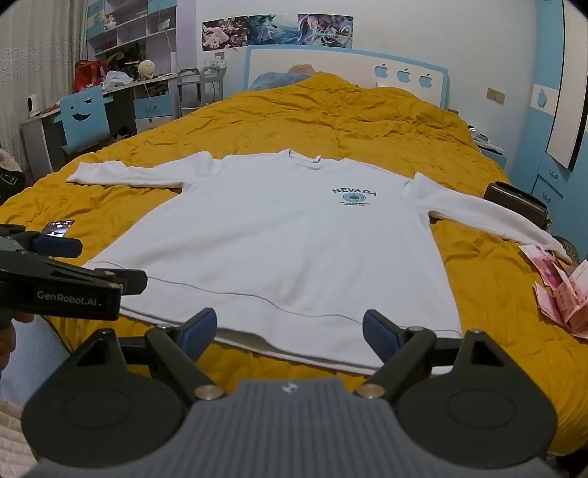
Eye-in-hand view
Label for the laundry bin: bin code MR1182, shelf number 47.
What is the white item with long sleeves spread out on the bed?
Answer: A long-sleeved shirt
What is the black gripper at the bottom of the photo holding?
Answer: Nothing
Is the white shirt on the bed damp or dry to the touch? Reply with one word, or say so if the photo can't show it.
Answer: Unknown
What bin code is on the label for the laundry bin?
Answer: MR1182
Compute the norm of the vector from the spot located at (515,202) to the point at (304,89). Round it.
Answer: Measured in 3D, the distance from the spot located at (515,202) to the point at (304,89) is 134 centimetres.
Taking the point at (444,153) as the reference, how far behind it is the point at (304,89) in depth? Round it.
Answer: The range offset of the point at (304,89) beyond the point at (444,153) is 53 centimetres.
